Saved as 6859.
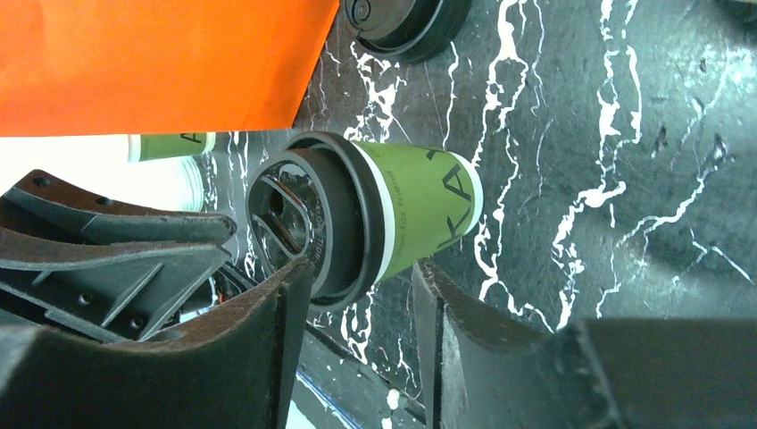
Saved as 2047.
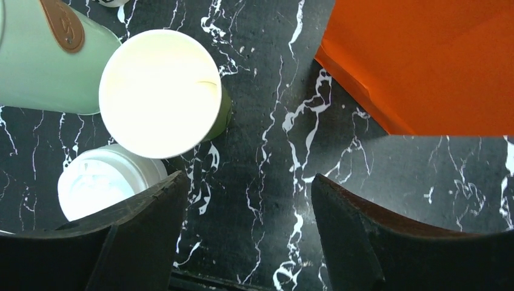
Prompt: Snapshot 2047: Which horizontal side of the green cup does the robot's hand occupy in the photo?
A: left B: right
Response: B

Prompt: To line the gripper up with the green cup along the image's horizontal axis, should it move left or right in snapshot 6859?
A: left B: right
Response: A

